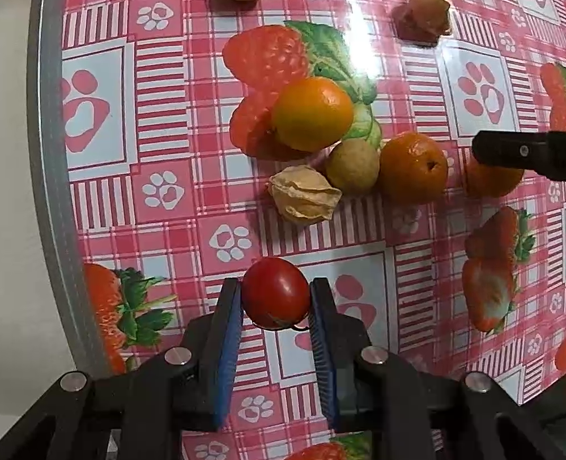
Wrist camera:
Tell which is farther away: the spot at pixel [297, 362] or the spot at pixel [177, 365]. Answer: The spot at pixel [297, 362].
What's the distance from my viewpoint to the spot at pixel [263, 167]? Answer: Approx. 6.6 inches.
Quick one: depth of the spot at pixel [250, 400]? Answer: Approx. 6.8 inches.
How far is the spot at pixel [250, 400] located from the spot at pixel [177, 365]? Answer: Approx. 4.5 inches.
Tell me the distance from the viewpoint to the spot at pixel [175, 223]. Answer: Approx. 6.3 inches.
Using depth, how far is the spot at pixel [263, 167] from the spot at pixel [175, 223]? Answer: Approx. 2.0 inches.
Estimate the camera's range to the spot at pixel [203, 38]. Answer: Approx. 6.1 inches.
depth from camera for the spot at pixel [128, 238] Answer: Approx. 6.1 inches.
